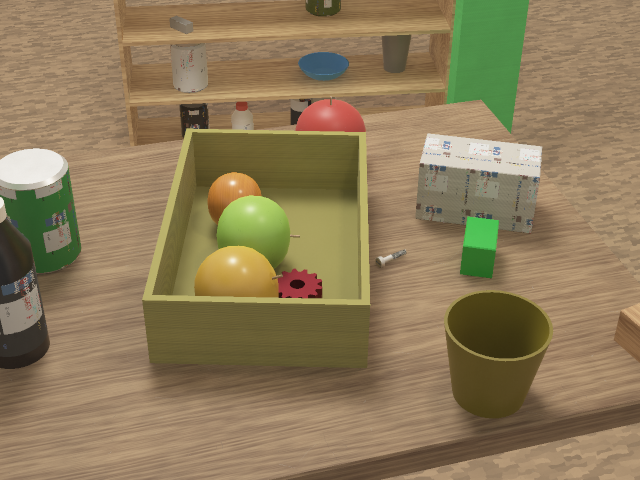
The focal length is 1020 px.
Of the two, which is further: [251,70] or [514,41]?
[251,70]

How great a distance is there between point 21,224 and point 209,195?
0.639ft

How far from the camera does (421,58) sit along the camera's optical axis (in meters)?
2.692

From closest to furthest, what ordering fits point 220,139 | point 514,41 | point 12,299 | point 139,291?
point 12,299 → point 139,291 → point 220,139 → point 514,41

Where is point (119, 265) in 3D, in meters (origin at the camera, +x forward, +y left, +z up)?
(1.054, 0.208, -0.026)

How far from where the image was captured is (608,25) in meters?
3.278

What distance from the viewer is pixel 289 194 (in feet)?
3.801

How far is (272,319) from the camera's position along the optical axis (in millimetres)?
901

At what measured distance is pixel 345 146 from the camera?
1134mm

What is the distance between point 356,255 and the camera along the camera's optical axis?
106.7 cm

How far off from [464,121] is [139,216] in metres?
0.443

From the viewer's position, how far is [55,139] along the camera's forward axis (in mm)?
2669

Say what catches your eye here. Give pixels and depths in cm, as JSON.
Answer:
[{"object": "can", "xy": [41, 206], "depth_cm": 99.0}, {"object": "block", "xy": [479, 247], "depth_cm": 102.2}]

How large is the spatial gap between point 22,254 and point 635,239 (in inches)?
69.05

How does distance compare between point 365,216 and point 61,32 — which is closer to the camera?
point 365,216

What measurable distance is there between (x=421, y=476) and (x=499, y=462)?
0.144 metres

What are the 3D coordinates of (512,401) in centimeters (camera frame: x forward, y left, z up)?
(87.0, -16.5, -13.8)

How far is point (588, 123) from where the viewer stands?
2.762 meters
